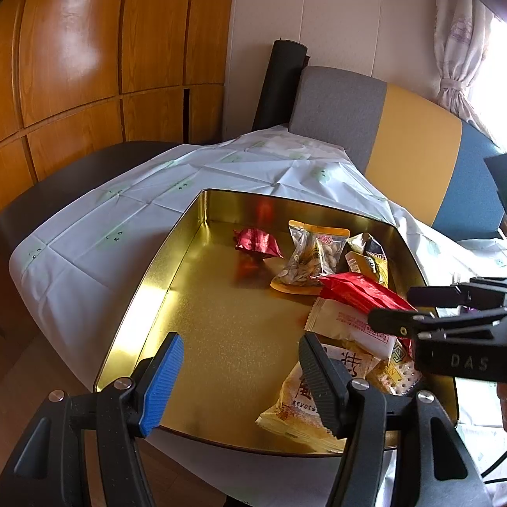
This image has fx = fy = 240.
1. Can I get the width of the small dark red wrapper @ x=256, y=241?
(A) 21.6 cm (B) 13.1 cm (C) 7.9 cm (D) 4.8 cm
D
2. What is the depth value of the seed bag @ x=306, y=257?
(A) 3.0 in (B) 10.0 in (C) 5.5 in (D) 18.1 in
B
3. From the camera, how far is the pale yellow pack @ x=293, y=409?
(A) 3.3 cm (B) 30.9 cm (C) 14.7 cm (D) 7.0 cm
C
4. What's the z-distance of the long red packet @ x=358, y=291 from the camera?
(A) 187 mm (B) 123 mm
A
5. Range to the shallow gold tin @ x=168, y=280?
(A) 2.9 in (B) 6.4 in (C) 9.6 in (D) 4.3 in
C
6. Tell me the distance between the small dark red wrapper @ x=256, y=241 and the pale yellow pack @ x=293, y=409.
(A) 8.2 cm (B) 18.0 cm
B
